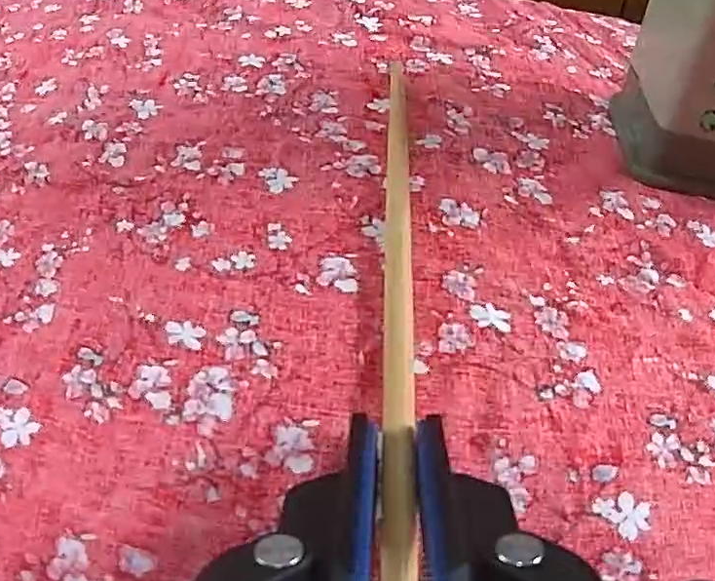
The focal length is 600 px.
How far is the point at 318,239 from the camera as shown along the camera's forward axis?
0.551 ft

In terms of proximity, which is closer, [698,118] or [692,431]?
[692,431]

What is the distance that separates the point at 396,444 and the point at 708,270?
11.7cm

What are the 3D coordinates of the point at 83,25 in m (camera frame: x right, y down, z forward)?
(-0.138, -0.131, 0.255)

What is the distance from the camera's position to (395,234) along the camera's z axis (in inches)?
6.37

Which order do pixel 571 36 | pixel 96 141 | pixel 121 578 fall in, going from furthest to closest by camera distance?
pixel 571 36
pixel 96 141
pixel 121 578

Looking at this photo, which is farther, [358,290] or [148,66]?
[148,66]

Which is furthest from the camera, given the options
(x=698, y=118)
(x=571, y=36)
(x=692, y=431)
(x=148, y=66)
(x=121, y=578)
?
(x=571, y=36)

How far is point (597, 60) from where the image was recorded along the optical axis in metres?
0.244

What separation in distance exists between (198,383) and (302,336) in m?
0.028

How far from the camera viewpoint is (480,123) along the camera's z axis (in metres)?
0.207

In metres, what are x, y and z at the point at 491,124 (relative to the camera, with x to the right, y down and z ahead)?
(0.048, -0.060, 0.206)

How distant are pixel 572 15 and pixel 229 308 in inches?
9.38

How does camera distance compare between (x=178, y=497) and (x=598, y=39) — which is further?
(x=598, y=39)

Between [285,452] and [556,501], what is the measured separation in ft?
0.198

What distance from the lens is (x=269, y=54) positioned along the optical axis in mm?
234

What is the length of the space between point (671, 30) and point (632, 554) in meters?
0.159

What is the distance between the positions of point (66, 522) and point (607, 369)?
0.441 ft

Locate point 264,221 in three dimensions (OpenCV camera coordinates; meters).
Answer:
(-0.027, -0.020, 0.172)

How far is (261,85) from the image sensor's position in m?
0.218

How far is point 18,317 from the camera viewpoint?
147 millimetres

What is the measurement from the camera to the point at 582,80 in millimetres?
231

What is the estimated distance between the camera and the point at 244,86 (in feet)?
0.714
